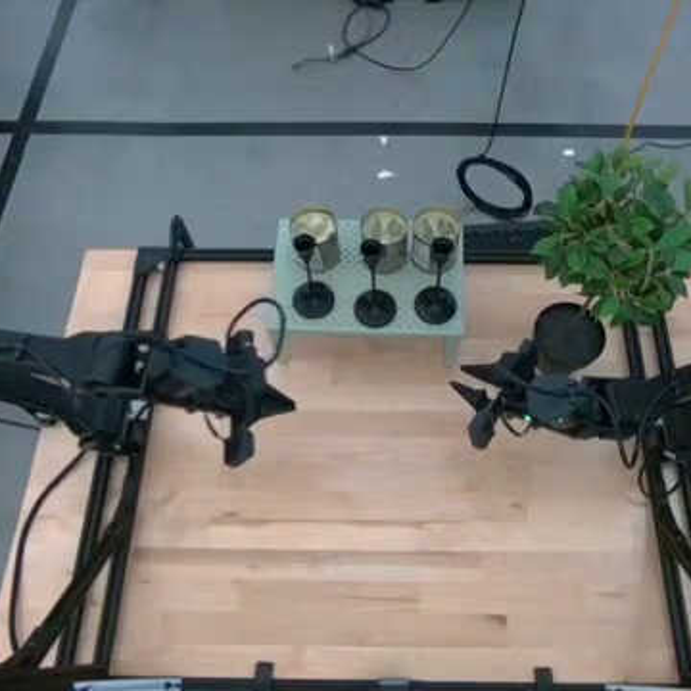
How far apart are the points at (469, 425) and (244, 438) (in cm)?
30.0
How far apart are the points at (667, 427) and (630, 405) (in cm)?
16.8
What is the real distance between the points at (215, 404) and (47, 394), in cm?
26.9
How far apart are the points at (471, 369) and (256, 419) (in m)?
0.335
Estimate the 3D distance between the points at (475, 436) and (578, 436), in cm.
14.0
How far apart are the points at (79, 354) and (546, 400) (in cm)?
56.0
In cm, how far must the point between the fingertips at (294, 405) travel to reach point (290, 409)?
1.6
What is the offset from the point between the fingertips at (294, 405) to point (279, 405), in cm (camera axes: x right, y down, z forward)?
-1.7, -0.3, -2.9
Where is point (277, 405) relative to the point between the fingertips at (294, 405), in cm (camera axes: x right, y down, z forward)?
-1.9, -0.3, -3.2
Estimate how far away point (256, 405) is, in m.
0.799
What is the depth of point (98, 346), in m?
0.703
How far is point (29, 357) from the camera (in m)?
0.692
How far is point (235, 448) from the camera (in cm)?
75.4
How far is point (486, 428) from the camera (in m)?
0.836
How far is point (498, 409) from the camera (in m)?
0.875
